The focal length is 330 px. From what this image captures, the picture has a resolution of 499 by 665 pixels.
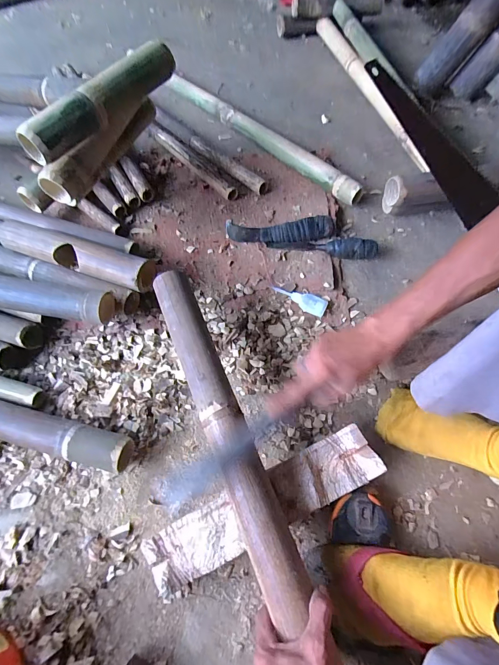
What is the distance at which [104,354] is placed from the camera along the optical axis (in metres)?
0.541

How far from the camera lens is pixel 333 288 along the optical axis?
0.586 m

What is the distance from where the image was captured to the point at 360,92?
2.912ft

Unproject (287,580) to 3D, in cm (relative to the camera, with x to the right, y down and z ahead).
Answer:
(3.8, 24.8, 33.4)

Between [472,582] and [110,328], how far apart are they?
56.8cm

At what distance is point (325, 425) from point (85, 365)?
38.3 cm

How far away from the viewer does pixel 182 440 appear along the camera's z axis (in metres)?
0.487

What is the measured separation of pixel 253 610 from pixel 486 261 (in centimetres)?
46.5

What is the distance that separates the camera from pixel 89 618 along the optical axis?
1.278 feet

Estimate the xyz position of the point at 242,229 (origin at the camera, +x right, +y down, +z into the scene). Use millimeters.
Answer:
(-13, -201, 654)

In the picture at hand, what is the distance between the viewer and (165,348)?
54.6 centimetres

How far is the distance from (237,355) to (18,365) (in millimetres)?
346

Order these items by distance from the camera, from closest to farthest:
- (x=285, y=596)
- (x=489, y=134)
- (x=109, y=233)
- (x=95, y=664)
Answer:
(x=285, y=596) < (x=95, y=664) < (x=109, y=233) < (x=489, y=134)

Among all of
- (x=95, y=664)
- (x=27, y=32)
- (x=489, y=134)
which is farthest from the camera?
(x=27, y=32)

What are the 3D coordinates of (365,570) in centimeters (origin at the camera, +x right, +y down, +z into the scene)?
(13.0, 26.6, 37.3)

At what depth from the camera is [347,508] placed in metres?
0.417

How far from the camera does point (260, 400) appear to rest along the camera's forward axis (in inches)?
20.25

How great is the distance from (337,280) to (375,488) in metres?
0.336

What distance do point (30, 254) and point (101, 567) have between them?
486 millimetres

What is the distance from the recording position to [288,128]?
0.812 metres

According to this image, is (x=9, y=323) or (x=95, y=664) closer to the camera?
(x=95, y=664)

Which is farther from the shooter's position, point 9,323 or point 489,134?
point 489,134

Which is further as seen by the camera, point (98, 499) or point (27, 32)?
point (27, 32)
